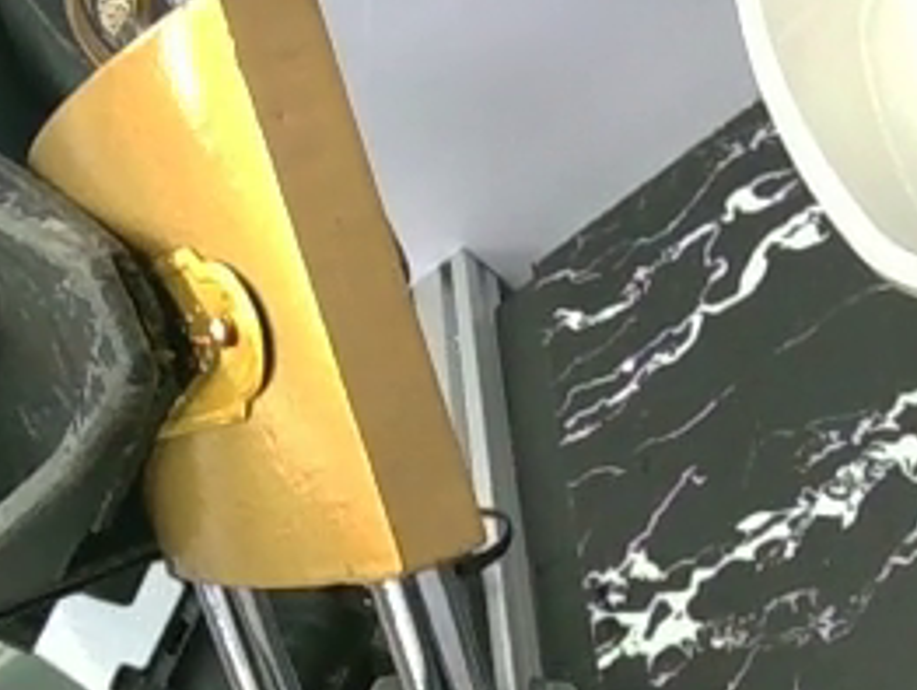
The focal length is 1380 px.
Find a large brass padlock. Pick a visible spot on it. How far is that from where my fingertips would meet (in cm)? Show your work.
Where the fingertips would meet: at (483, 680), depth ≈ 14.9 cm
Large brass padlock: at (302, 467), depth ≈ 12.2 cm
Ahead = object depth − fingertip depth = 12.2 − 14.9 = -2.7 cm
Right of the fingertips ≈ -1.6 cm
Down from the fingertips ≈ -2.2 cm
Distance = √(ahead² + right² + down²) = √((-2.7)² + (-1.6)² + (-2.2)²) = 3.8 cm
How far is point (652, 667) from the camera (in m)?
0.539
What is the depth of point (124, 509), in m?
0.160
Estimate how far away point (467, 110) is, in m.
0.711
